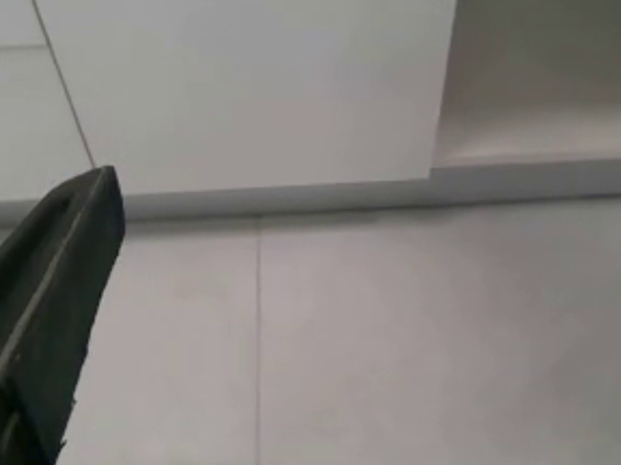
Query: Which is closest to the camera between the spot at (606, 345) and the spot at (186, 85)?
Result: The spot at (186, 85) is nearer.
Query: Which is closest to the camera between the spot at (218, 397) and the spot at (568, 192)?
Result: The spot at (218, 397) is nearer.
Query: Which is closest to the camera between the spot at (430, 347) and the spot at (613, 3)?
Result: The spot at (430, 347) is nearer.
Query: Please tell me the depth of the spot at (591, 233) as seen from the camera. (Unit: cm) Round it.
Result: Estimated at 95 cm.
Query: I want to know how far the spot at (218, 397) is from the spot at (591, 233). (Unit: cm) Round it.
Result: That's roughly 55 cm.
